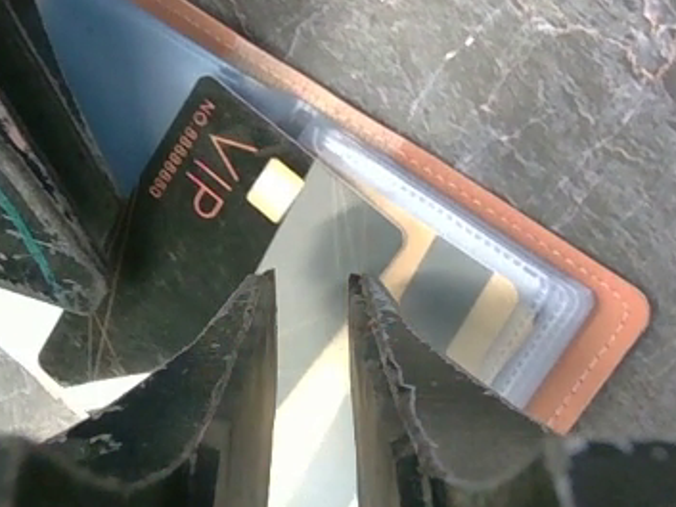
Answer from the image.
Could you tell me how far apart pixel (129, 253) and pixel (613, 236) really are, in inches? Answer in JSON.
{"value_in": 4.0}
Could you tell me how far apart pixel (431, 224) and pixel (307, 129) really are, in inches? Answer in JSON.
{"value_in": 1.5}
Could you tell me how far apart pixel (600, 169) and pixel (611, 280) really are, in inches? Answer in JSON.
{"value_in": 0.8}
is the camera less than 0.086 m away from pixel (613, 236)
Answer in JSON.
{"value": false}
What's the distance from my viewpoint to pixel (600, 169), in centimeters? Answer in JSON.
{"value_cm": 15.8}
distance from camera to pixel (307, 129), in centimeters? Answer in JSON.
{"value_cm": 17.5}
